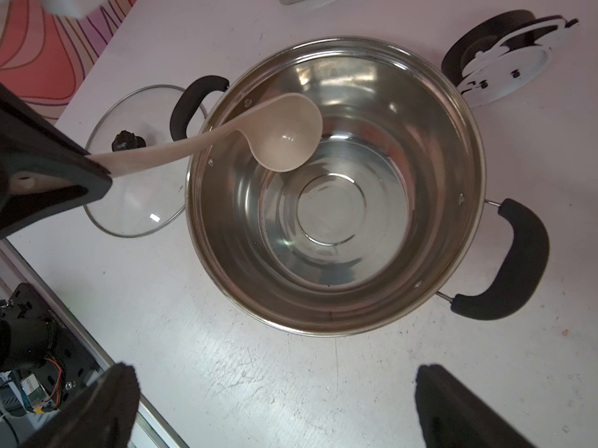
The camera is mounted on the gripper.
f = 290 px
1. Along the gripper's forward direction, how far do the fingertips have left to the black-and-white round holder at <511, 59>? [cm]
25.2
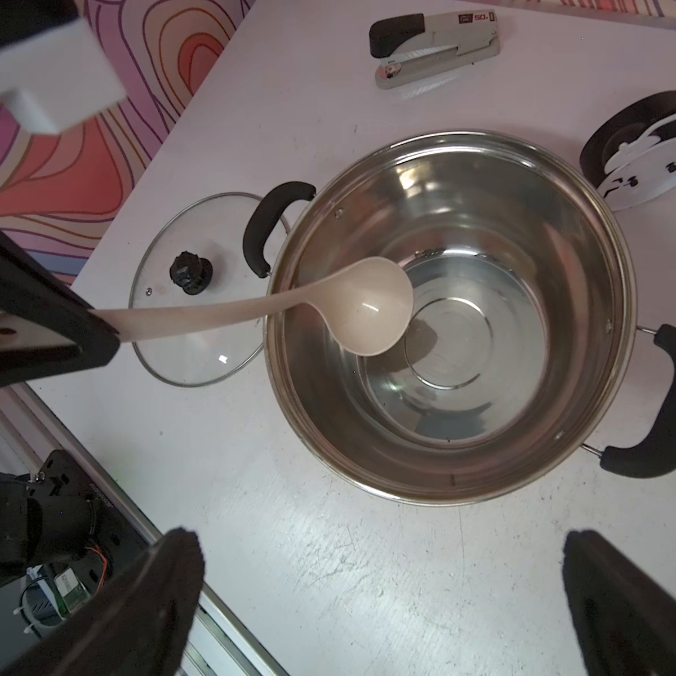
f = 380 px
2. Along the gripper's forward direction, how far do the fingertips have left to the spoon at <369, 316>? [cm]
25.1
